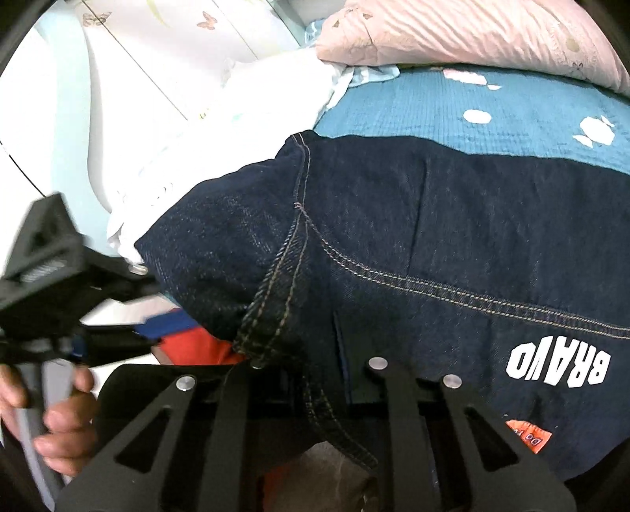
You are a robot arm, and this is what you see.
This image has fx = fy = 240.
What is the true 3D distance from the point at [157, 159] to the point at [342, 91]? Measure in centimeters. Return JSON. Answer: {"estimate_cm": 49}
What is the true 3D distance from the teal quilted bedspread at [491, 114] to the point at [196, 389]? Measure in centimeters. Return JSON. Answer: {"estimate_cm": 43}
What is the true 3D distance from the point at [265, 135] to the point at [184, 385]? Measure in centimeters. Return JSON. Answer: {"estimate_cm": 40}
